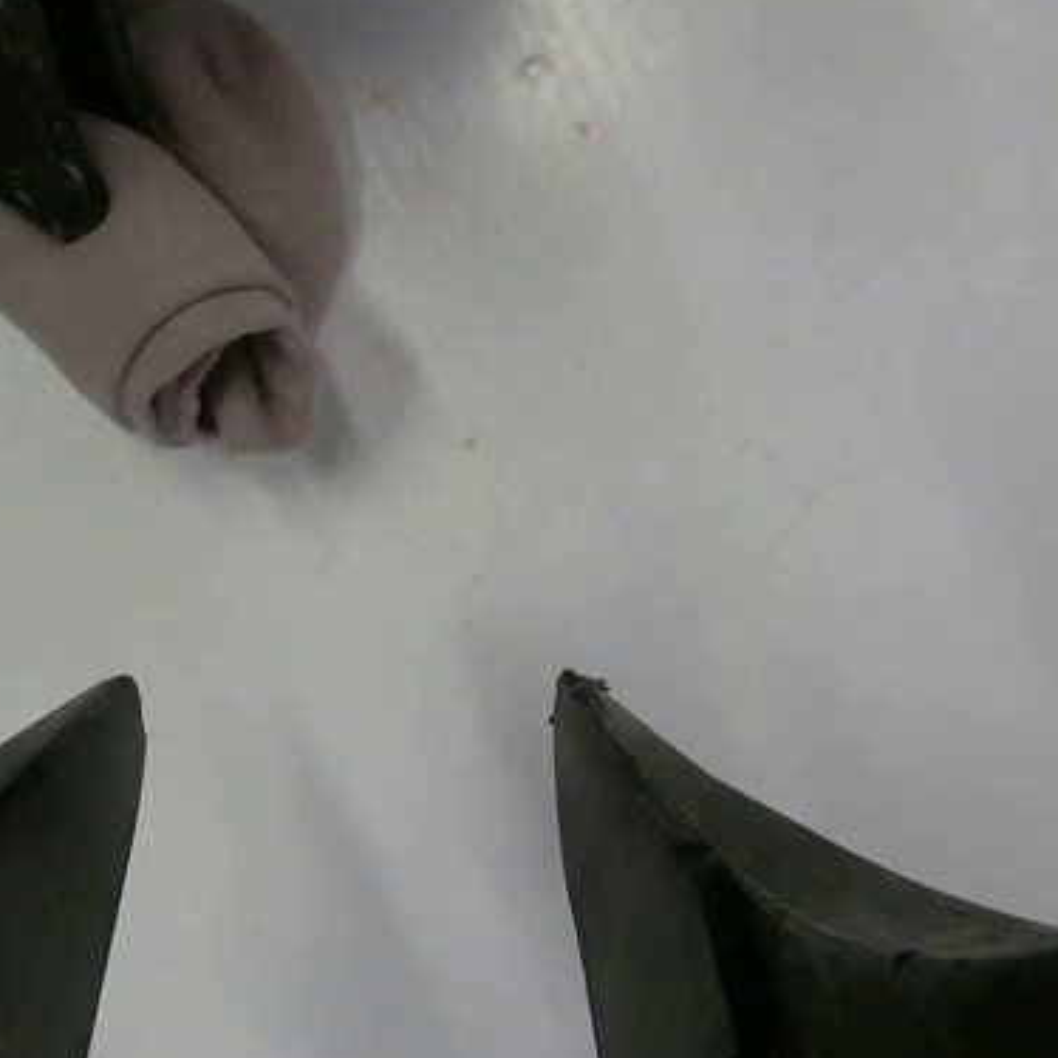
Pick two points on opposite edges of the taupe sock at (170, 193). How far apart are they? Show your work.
Actual size ≈ 7.4 cm
Opposite edges: (31, 335), (293, 69)
Apparent size = √((293 − 31)² + (335 − 69)²) = 373 px
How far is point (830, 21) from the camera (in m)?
0.214
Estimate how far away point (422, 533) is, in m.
0.243
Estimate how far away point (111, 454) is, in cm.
24.9
